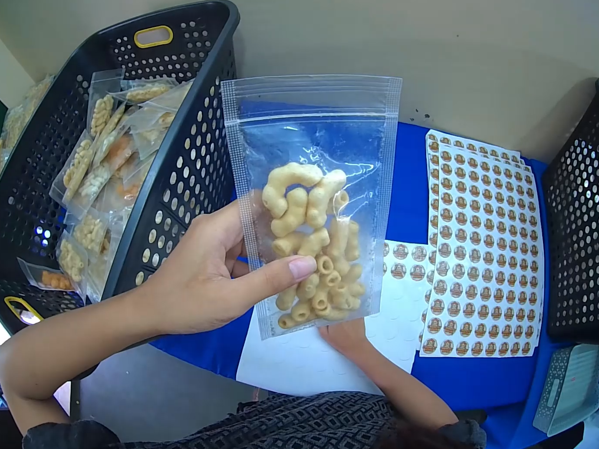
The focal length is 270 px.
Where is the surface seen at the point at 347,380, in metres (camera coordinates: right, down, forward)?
(0.087, 0.282, 0.416)

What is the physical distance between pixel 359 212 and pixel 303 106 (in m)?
0.07

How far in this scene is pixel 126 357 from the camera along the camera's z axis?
110.1 centimetres

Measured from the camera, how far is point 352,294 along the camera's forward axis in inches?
7.09

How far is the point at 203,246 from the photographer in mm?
136

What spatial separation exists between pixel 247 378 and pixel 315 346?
14.2 cm

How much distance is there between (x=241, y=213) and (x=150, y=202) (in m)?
0.12

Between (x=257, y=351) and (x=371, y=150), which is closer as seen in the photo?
(x=371, y=150)

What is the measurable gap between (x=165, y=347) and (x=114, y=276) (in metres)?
0.37

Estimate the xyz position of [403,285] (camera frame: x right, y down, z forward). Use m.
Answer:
(0.196, 0.117, 0.470)

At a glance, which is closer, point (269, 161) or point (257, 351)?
point (269, 161)

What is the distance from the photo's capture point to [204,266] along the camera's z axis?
0.444 ft

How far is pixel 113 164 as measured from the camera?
0.41m

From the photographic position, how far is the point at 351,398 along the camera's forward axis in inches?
13.63

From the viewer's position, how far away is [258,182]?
0.14 meters

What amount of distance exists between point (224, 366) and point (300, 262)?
410 millimetres

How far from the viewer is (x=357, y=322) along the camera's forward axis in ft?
1.44

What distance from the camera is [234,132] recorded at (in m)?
0.13

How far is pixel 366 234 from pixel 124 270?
0.626ft

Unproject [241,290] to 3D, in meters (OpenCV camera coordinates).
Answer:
(-0.030, 0.035, 0.135)
